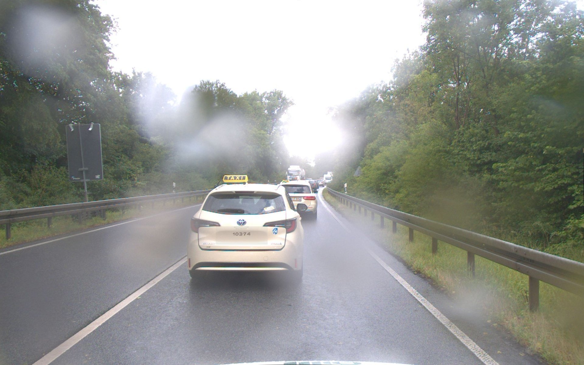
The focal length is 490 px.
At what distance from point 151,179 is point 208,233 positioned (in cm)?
2424

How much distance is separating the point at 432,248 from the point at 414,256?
35.4 inches

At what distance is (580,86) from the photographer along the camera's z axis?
33.2 ft

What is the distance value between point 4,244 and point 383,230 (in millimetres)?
9545

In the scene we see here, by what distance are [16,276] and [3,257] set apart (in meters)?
2.17

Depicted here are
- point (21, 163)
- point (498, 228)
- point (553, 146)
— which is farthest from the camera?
point (21, 163)

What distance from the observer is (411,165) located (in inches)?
917

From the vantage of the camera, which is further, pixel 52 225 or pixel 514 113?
pixel 52 225

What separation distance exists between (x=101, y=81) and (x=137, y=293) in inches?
709

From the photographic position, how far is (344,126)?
2225 inches

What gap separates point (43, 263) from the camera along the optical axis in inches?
353

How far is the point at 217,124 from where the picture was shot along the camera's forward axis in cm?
5748

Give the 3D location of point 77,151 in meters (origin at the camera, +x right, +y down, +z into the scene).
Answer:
(-8.16, -1.00, 18.25)

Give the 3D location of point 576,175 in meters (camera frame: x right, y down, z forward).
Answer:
(6.20, -0.07, 10.88)

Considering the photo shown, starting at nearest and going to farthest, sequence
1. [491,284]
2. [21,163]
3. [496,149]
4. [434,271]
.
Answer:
[491,284] < [434,271] < [496,149] < [21,163]

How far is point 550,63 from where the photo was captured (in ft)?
41.0

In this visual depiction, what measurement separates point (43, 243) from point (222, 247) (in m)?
6.98

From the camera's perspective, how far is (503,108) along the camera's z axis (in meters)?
14.4

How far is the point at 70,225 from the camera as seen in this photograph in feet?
49.4

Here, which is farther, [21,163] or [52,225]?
[21,163]

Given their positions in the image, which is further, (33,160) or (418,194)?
(418,194)

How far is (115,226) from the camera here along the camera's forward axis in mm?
15875

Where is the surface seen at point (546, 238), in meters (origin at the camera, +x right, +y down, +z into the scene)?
(6.33, 1.43, 12.45)
